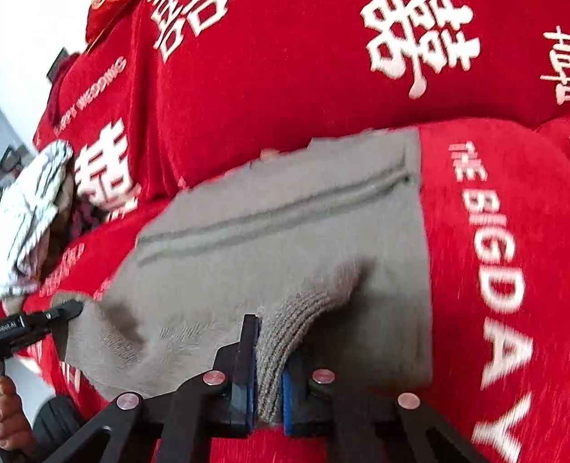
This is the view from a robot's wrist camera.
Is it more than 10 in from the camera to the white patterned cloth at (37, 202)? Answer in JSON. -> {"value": true}
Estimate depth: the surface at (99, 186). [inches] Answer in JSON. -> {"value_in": 28.5}
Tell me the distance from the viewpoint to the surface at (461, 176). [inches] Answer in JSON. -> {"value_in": 9.2}
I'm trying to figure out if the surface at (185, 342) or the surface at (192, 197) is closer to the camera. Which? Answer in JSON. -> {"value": "surface at (185, 342)"}
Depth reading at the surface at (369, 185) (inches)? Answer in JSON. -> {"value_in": 9.9}
